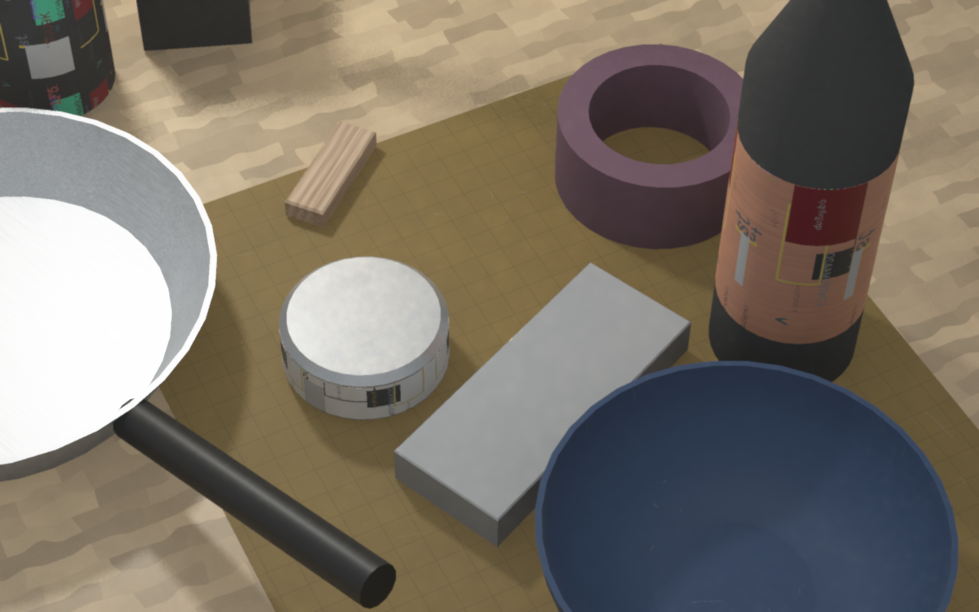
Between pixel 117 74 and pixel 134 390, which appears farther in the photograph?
pixel 117 74

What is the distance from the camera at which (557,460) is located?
3.175 feet

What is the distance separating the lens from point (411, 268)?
3.510 ft

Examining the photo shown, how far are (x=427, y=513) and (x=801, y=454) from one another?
18.3 centimetres

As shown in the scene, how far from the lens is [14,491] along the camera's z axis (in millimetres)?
1021

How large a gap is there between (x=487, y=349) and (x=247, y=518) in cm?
18.7

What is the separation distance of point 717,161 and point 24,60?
379 mm

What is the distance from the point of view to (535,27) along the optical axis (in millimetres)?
1241

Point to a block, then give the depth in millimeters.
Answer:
[330, 174], 1143 millimeters

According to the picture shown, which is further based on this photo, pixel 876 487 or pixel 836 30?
pixel 876 487

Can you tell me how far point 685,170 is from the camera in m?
1.098

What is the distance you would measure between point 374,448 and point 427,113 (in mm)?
238

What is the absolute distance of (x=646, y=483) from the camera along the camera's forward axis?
39.74 inches

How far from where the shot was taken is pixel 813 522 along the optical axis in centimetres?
100.4

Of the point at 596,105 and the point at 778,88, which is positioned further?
the point at 596,105

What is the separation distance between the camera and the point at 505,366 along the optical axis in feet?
3.423

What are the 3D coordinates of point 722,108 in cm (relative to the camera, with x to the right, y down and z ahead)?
(12.6, -10.7, 114.0)

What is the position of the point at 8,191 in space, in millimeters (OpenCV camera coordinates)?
(-261, -62, 1140)
